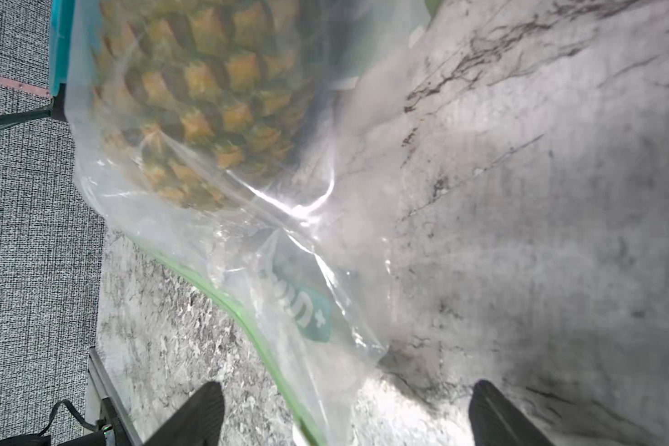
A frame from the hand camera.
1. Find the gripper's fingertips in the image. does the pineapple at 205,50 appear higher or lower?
Higher.
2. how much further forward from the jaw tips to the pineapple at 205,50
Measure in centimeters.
7.8 cm.
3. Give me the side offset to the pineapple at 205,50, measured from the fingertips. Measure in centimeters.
5.9 cm to the left.
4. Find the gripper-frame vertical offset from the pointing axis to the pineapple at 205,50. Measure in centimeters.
9.2 cm up.
